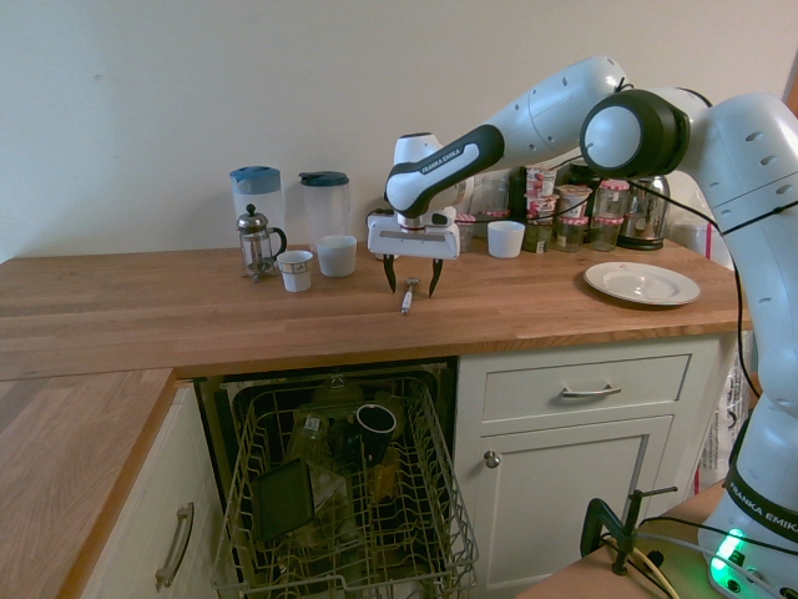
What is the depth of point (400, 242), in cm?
107.1
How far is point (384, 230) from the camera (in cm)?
106.9
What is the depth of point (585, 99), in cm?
65.6
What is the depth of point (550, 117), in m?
0.694
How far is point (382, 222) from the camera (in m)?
1.060
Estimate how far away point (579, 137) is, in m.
0.703
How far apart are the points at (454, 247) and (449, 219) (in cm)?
6.6
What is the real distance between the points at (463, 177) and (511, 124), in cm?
10.8
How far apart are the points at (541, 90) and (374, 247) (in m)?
0.497
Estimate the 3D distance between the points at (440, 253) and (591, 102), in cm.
46.5
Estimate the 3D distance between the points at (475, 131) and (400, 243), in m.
0.359
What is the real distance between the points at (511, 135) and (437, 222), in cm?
30.2
